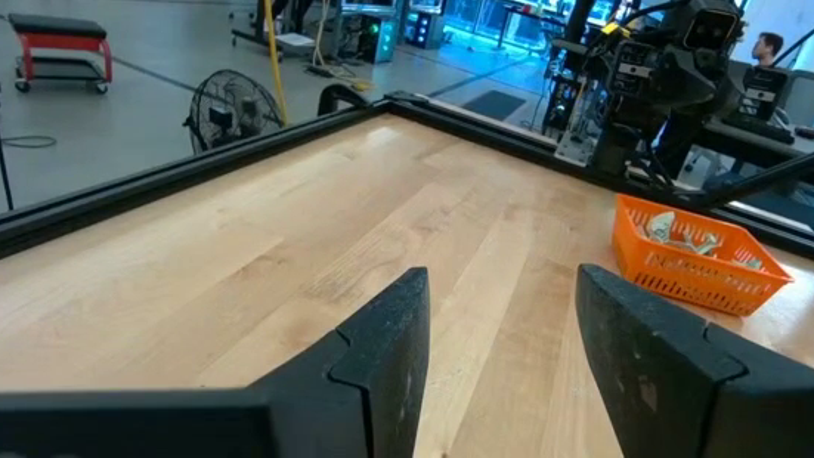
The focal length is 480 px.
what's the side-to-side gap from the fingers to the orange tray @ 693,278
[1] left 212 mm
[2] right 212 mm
2

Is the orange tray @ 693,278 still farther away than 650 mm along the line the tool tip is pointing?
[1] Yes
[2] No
2

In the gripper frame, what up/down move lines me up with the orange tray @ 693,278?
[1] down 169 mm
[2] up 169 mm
1

